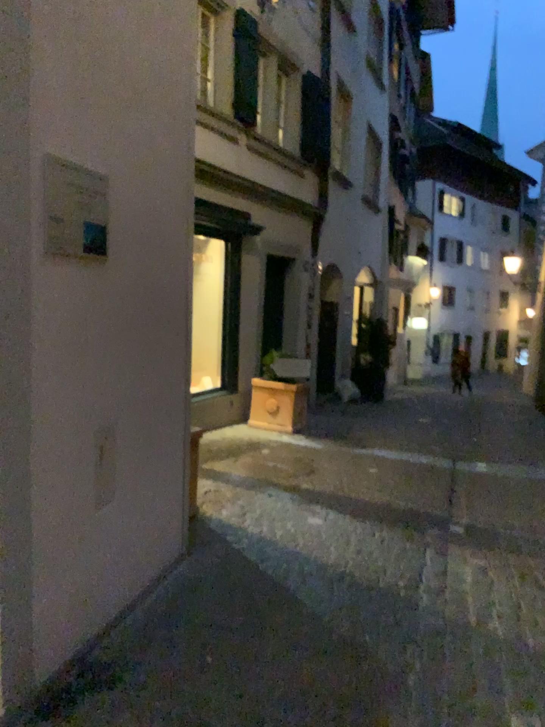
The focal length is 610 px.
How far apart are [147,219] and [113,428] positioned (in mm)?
883

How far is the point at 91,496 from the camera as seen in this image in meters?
2.19

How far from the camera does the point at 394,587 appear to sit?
293cm

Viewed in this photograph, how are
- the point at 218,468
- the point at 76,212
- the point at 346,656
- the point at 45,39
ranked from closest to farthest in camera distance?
the point at 45,39
the point at 76,212
the point at 346,656
the point at 218,468

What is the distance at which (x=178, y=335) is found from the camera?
273 centimetres

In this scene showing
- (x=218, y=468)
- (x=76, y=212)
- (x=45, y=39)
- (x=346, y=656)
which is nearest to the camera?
(x=45, y=39)

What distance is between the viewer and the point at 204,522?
11.8 ft

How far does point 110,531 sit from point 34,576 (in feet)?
1.57

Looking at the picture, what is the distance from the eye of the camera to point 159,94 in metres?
2.54

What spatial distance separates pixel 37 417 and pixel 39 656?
2.57 feet

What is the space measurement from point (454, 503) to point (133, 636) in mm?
2699

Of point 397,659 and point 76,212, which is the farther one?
point 397,659

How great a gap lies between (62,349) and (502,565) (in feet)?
8.52

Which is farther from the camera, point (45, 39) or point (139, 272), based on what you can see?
point (139, 272)

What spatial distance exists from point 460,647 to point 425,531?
134cm

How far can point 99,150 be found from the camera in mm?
2113

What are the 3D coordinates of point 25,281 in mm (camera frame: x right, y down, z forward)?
(-705, -213, 1748)

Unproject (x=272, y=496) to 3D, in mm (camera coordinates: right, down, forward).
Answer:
(8, 964, 4156)

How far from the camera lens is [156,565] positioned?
280 centimetres

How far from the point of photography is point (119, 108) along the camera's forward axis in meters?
2.25

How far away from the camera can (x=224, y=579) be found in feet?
9.42

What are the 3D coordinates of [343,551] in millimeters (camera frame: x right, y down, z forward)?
(394, 1068, 3334)

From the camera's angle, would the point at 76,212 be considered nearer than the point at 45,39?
No
